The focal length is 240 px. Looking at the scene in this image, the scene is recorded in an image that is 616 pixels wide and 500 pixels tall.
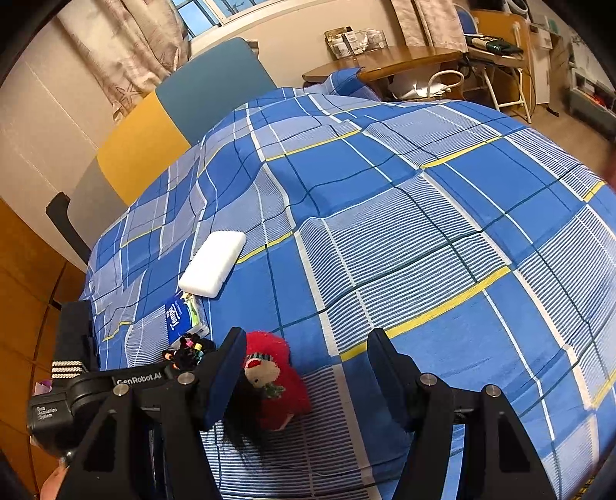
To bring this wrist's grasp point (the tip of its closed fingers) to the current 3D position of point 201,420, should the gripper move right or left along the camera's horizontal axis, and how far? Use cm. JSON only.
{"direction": "left", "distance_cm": 3.5}

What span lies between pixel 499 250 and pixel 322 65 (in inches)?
47.08

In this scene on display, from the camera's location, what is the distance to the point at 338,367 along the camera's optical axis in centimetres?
17.2

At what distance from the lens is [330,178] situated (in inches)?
11.48

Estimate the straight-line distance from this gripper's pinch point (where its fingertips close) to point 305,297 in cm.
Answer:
9.2

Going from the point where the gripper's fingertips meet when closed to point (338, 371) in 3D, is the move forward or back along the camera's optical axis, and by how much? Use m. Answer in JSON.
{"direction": "forward", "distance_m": 0.041}

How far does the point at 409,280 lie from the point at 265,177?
26.6 centimetres

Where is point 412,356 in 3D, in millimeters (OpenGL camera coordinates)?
(76, -63, -150)

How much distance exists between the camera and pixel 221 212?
388mm

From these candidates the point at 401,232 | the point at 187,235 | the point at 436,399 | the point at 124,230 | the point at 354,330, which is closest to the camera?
the point at 436,399

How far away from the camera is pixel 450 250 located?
0.178 meters

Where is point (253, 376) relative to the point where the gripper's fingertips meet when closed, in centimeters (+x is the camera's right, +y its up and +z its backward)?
(-3.8, -3.9, -2.2)

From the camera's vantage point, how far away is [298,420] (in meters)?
0.158

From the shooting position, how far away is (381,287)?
18.9 centimetres

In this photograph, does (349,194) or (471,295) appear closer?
(471,295)

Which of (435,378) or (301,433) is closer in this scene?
(435,378)

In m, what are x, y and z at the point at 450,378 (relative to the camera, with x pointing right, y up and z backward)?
(0.100, -0.076, -0.129)

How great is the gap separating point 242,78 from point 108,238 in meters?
0.719

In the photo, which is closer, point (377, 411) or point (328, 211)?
point (377, 411)

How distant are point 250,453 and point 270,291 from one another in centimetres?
16.2

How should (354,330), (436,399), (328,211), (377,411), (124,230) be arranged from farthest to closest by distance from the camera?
(124,230)
(328,211)
(354,330)
(377,411)
(436,399)

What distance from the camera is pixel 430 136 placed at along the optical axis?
268 millimetres

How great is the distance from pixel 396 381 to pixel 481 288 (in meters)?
0.132

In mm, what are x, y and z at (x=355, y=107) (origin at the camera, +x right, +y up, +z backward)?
(113, 367, -440)

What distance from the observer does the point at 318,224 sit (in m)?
0.260

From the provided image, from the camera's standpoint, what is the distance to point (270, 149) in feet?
1.178

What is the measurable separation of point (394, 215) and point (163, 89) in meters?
0.920
